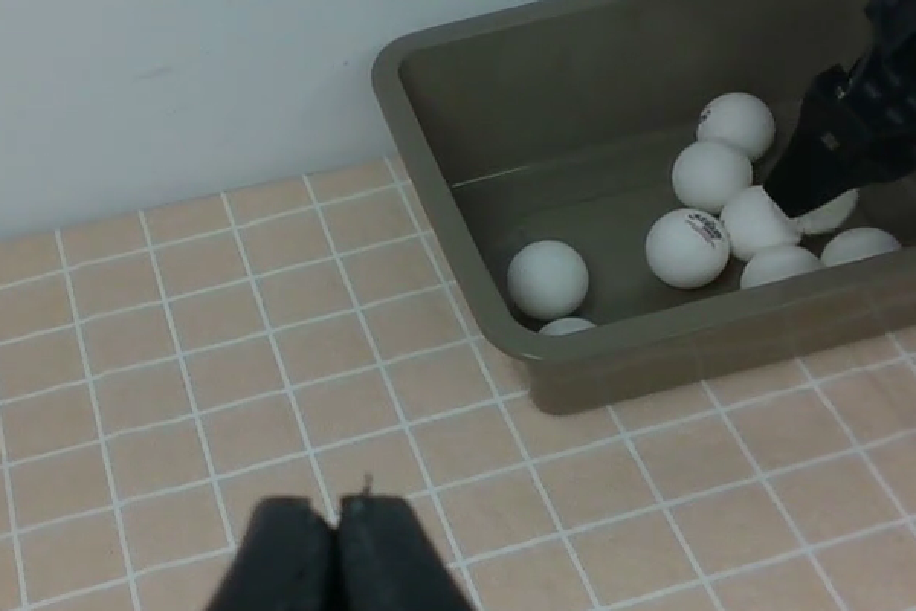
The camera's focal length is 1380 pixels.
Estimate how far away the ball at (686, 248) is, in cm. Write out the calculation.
True size ≈ 4.0 cm
Edge pixels: (646, 248), (728, 248)
Size in pixels = 728 - 646 = 82 px
Distance = focal length × true size / size in pixels = 1380 × 4.0 / 82 = 67.3 cm
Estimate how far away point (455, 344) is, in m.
0.707
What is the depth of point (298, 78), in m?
0.758
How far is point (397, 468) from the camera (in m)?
0.659
